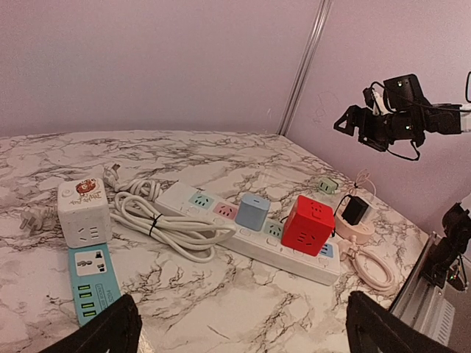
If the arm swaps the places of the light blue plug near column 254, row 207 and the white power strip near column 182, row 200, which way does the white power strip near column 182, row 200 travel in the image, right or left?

right

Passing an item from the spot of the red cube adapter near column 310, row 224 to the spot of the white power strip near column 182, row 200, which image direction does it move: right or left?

left

